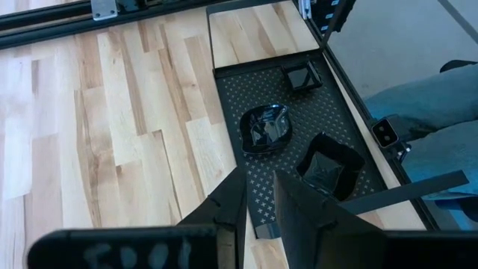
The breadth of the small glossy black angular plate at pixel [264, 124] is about 85 mm.
